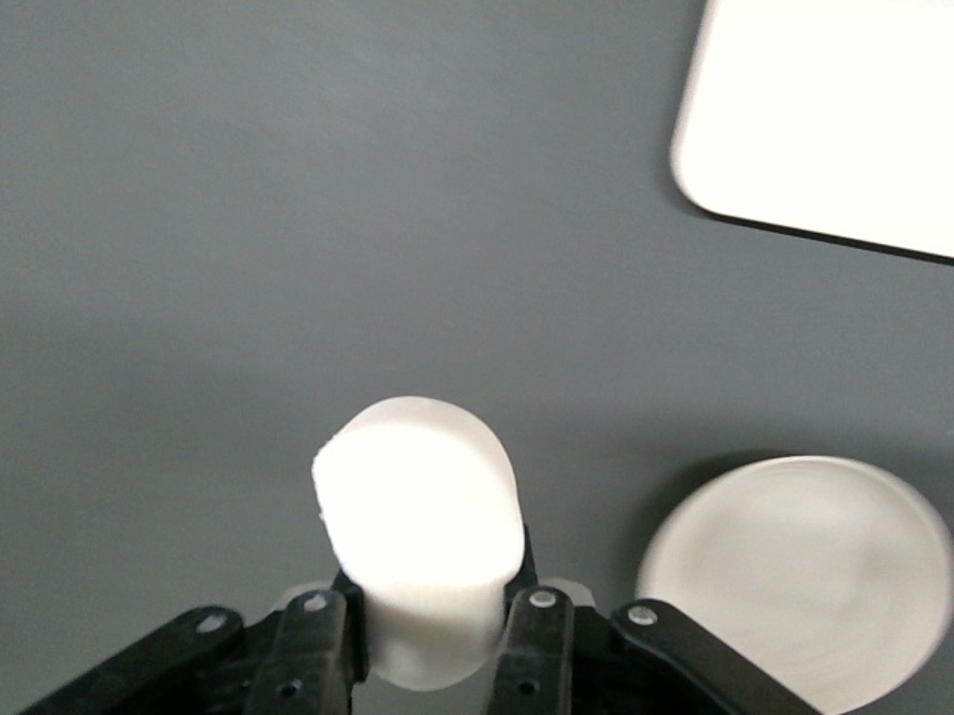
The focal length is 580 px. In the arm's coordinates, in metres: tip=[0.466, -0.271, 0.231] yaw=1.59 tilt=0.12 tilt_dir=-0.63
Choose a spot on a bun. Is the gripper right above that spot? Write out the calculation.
Bun: at (422, 528)
Where the gripper would land: (445, 582)
Error right in the image ≈ 0.001 m
Error up in the image ≈ 0.035 m
Image right, in the arm's axes = (cos(yaw), sin(yaw)) = (cos(1.59), sin(1.59)) = (-0.019, 1.000)
Image up, in the arm's axes = (-sin(yaw), cos(yaw)) = (-1.000, -0.019)
Move = error right · image right + error up · image up = 0.001 · (-0.019, 1.000) + 0.035 · (-1.000, -0.019) = (-0.035, 0.000) m
New position = tip + move = (0.466, -0.271) + (-0.035, 0.000) = (0.431, -0.271) m
Length of the move = √((-0.035)² + 0.000²) = 0.035 m
Lined up (within 0.02 m)? 0.035 ≥ 0.02, so no
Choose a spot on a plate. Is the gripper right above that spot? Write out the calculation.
Plate: at (798, 574)
Where the gripper would land: (445, 582)
Error right in the image ≈ 0.214 m
Error up in the image ≈ -0.132 m
Image right, in the arm's axes = (cos(yaw), sin(yaw)) = (cos(1.59), sin(1.59)) = (-0.019, 1.000)
Image up, in the arm's axes = (-sin(yaw), cos(yaw)) = (-1.000, -0.019)
Move = error right · image right + error up · image up = 0.214 · (-0.019, 1.000) + (-0.132) · (-1.000, -0.019) = (0.128, 0.217) m
New position = tip + move = (0.466, -0.271) + (0.128, 0.217) = (0.594, -0.054) m
Length of the move = √(0.128² + 0.217²) = 0.252 m
Lined up (within 0.02 m)? 0.252 ≥ 0.02, so no
